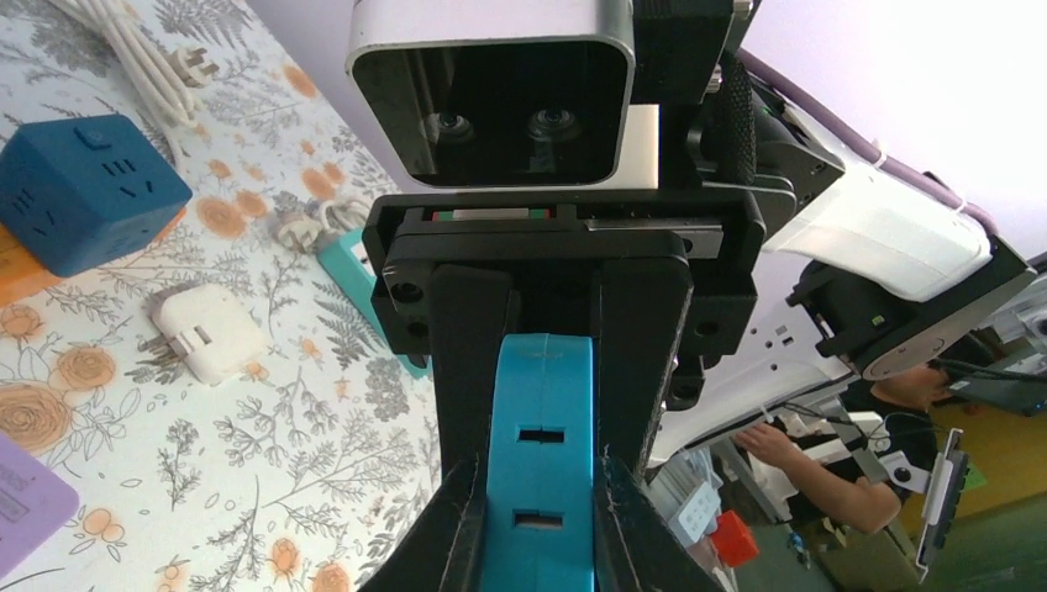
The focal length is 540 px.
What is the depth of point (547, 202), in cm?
13.2
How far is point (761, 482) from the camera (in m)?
1.363
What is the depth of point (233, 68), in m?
0.564
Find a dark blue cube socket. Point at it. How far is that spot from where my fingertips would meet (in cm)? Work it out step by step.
Where the fingertips would meet: at (536, 487), depth ~ 9.5 cm
Dark blue cube socket: at (93, 190), depth ~ 26.5 cm
Forward = object depth - fingertip depth = 26.5 - 9.5 = 17.0 cm
Right of the fingertips ~ -21.9 cm
Down from the fingertips ~ -8.7 cm
Total distance = sqrt(forward**2 + right**2 + down**2) = sqrt(17.0**2 + (-21.9)**2 + (-8.7)**2) = 29.1 cm
